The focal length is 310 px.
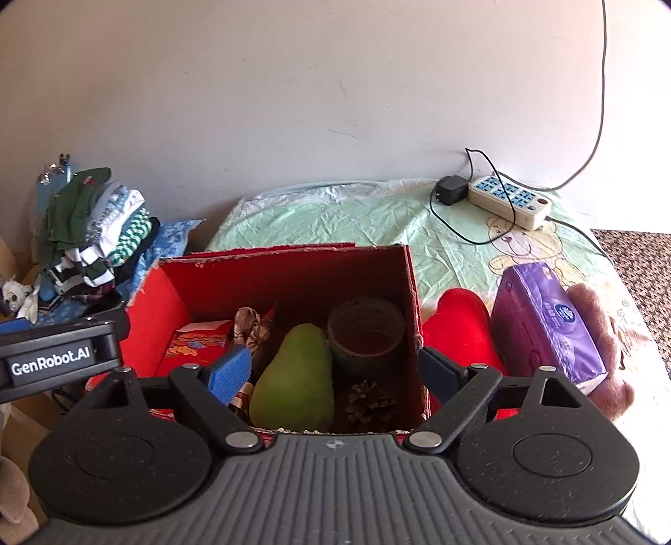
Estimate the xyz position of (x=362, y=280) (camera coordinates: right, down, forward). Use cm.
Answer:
(2.4, 0.5, 31.9)

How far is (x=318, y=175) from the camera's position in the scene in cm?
64.1

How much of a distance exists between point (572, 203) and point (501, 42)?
413 millimetres

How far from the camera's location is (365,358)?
0.276 m

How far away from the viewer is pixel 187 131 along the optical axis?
0.583 metres

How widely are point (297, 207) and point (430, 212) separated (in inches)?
10.05

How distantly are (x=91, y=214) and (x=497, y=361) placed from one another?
0.650 meters

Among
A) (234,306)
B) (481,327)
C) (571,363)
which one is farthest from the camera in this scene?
(234,306)

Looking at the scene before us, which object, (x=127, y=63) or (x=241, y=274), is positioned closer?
(x=241, y=274)

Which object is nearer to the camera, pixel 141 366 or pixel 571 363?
pixel 571 363

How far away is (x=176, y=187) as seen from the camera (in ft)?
2.240

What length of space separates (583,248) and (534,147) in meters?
0.251

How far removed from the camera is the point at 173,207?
723mm

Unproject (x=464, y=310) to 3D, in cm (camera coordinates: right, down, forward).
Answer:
(11.9, 3.4, 27.8)

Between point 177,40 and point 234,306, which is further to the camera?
point 177,40

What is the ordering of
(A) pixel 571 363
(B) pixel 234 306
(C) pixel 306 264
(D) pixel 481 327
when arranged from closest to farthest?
(A) pixel 571 363, (D) pixel 481 327, (C) pixel 306 264, (B) pixel 234 306

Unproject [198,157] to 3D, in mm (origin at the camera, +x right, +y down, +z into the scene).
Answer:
(-323, -269, 626)

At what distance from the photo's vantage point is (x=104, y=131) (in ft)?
1.873

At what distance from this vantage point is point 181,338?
334mm

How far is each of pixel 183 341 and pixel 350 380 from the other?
20.0cm

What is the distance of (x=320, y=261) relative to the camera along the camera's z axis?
30.6 centimetres

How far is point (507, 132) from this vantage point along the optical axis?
20.42 inches

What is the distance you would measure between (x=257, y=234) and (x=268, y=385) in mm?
362
